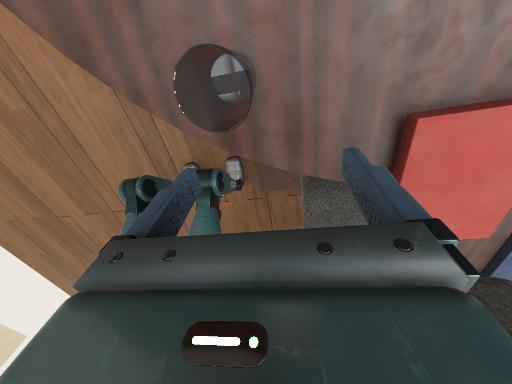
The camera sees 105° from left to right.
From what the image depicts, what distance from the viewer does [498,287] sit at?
475 millimetres

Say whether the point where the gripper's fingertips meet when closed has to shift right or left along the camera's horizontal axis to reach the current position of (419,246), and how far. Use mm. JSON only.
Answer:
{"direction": "right", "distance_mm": 36}

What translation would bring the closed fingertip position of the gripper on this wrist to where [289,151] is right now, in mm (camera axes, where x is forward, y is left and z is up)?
(140, -42, 43)

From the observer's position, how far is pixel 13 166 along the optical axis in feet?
4.280

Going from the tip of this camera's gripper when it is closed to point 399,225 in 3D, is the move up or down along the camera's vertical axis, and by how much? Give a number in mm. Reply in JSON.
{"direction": "down", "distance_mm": 27}

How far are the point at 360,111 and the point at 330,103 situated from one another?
0.040 meters

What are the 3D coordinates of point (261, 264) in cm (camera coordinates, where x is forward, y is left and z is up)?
(5.7, -0.2, -2.1)

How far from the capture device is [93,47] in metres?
0.236

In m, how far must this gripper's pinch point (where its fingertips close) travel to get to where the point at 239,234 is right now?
0.090

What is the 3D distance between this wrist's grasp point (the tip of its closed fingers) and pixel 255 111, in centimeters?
14.4

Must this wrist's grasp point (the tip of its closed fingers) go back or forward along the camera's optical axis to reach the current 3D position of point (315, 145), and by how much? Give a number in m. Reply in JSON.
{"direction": "forward", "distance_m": 0.131}

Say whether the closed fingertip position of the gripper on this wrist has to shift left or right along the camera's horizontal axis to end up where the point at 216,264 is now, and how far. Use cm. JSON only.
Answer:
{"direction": "left", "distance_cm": 2.0}

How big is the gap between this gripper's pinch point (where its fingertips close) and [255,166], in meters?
0.993

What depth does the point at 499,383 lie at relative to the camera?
31 millimetres

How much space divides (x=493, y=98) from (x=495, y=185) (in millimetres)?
118

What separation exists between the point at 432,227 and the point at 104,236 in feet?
6.940

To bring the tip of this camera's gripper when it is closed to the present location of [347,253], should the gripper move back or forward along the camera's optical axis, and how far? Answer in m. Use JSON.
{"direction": "back", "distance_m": 0.097}

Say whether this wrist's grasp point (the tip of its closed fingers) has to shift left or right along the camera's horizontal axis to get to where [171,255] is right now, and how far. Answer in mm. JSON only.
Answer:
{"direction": "left", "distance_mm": 36}

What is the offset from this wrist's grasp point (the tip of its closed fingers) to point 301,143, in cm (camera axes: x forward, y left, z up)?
(13.2, -5.8, 5.3)

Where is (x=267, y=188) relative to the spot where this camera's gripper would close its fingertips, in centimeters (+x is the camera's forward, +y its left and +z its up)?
(106.6, -6.4, 0.5)
